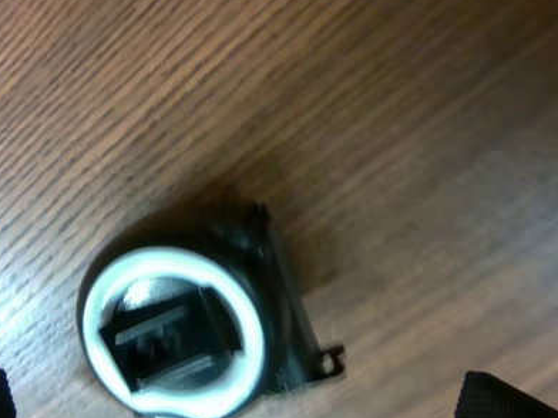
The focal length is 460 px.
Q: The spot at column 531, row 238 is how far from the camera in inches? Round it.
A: 6 inches
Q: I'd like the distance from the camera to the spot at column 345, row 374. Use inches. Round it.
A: 6 inches
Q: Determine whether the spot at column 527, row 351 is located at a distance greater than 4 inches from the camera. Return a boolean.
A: true
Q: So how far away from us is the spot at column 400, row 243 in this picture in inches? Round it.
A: 6 inches
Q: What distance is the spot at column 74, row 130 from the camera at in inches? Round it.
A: 5 inches
